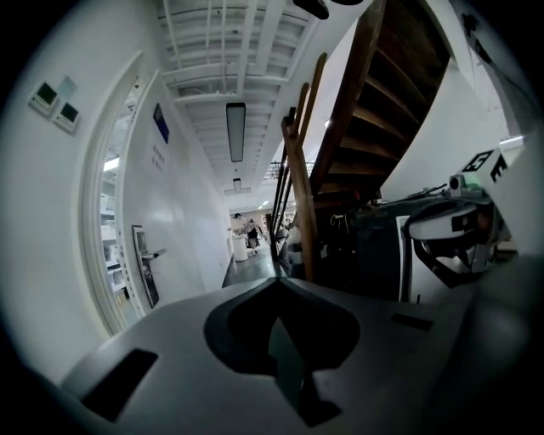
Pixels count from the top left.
Give me the depth of the surface at <201, 140>. Report lengths in metres. No need to be exact. Tell me briefly.
1.8 meters.
How far is the surface at <159, 210> from me, looking through this camera? Report lengths in metres. No need to be exact. Tell me briefly.
About 0.6 meters.
How far back from the lens is the surface at <229, 177>? Report lengths in metres. No need to be exact. Tell me briefly.
Its depth is about 3.5 meters.
which one is more distant the surface at <210, 184> or the surface at <201, 217>
Tell me briefly.
I think the surface at <210, 184>.
Camera-wise, the surface at <258, 161> or the surface at <257, 107>, which is closer? Tell me briefly.
Pretty sure it's the surface at <257, 107>.
How far is the surface at <201, 140> to the surface at <201, 217>? Report lengths in metres. No need to be exact. Tell me briefly.
About 1.3 meters.
